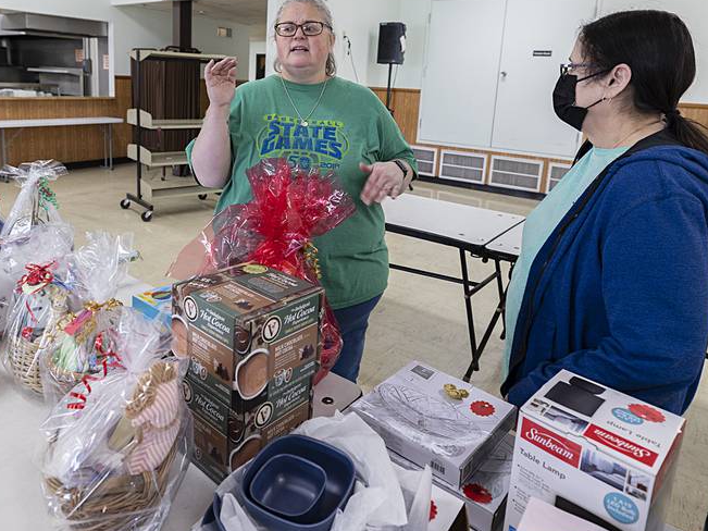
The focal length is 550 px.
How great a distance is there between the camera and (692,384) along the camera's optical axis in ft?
3.60

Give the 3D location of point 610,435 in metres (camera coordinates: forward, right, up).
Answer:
(0.68, 0.31, -0.21)

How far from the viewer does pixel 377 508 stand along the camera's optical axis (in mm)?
669

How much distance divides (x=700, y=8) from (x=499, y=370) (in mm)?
5361

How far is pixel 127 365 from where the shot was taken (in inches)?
30.1

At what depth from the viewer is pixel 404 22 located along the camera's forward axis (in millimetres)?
7901

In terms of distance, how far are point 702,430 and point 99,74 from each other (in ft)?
27.4

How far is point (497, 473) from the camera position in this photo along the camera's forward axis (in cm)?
90

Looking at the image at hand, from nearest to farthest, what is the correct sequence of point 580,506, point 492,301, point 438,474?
point 580,506, point 438,474, point 492,301

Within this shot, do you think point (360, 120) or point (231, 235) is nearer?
point (231, 235)

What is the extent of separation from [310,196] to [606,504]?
0.77m

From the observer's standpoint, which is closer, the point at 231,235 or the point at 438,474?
the point at 438,474

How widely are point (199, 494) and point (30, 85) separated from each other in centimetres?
923

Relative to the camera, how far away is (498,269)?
9.92 feet

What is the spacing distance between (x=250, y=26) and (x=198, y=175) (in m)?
9.45

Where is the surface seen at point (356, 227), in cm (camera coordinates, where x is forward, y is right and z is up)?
(151, 1, 10)

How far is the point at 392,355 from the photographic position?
9.80ft

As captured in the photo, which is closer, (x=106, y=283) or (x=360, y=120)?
(x=106, y=283)

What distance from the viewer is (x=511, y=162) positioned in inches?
290

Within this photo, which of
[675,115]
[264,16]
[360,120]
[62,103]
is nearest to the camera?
[675,115]

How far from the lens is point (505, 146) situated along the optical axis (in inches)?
290

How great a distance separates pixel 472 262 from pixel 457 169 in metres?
3.44

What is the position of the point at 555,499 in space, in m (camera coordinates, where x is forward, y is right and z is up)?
(0.70, 0.26, -0.30)
